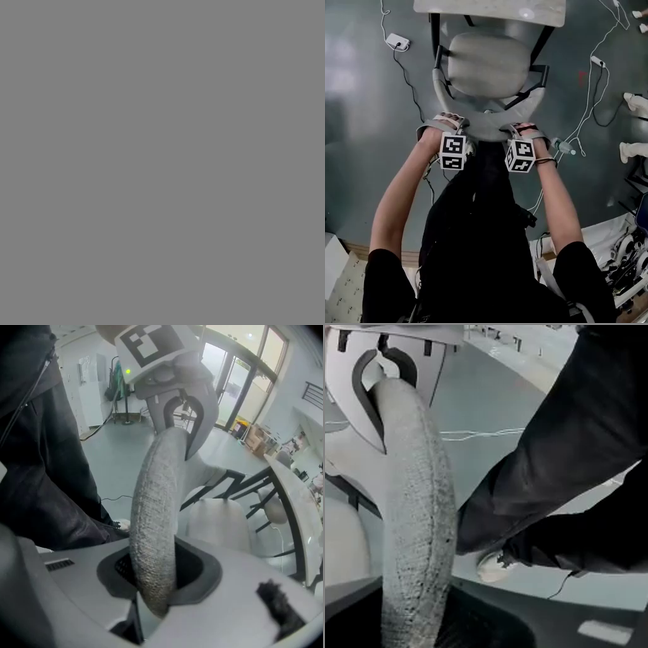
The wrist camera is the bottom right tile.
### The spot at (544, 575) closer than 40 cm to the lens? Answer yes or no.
no

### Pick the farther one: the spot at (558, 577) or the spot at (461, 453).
the spot at (461, 453)

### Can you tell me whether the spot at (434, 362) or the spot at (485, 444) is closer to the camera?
the spot at (434, 362)

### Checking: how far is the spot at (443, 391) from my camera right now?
147.6 cm

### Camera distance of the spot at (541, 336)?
168.0 cm

